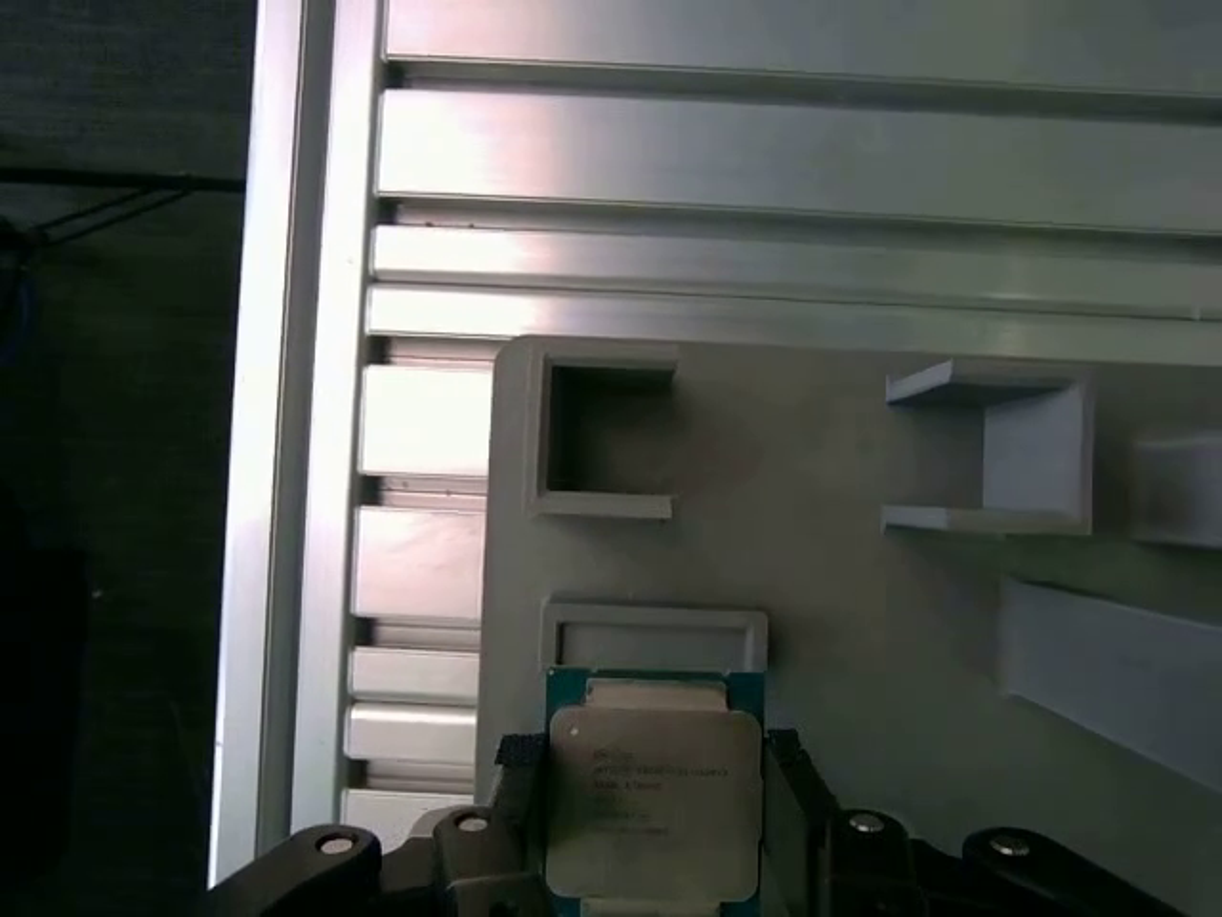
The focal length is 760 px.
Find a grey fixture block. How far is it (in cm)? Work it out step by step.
Position in the image: (1033, 409)
Edge pixels: (986, 532), (991, 362)
Size in the image = √((991 − 986)² + (532 − 362)²) = 170 px
Real size ≈ 3.8 cm
Depth = focal length × real size ÷ size in the image = 760 × 3.8 ÷ 170 = 17.0 cm
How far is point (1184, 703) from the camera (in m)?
0.142
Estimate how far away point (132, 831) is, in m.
1.040
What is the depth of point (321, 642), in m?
0.213
